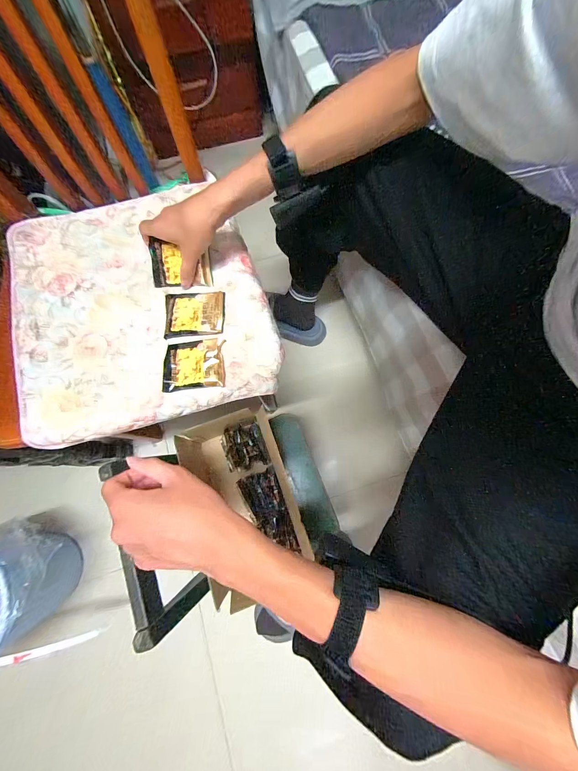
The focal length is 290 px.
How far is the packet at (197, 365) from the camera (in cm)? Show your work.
Opposite edges: (163, 366), (224, 366)
True size ≈ 9.1 cm
Apparent size = 224 − 163 = 61 px
Distance = focal length × true size / apparent size = 290 × 9.1 / 61 = 43.3 cm
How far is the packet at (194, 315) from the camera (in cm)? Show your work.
Opposite edges: (166, 315), (224, 315)
True size ≈ 9.2 cm
Apparent size = 224 − 166 = 58 px
Distance = focal length × true size / apparent size = 290 × 9.2 / 58 = 46.0 cm
